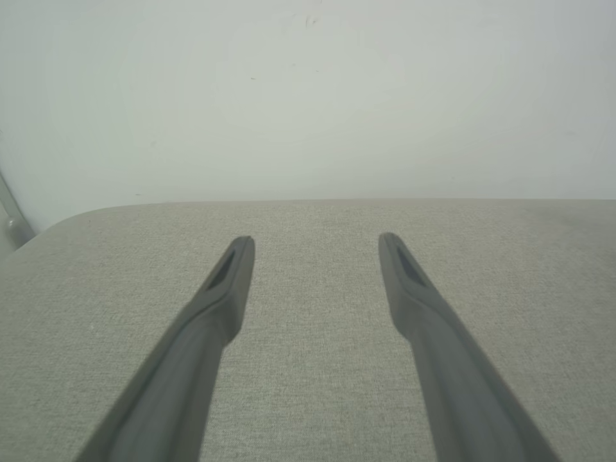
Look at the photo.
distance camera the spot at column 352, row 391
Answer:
22.4 centimetres.
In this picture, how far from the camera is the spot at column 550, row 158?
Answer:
63.7 centimetres.
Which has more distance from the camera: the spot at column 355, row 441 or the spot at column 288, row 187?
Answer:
The spot at column 288, row 187.
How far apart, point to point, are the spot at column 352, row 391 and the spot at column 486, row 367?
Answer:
18.5 centimetres.
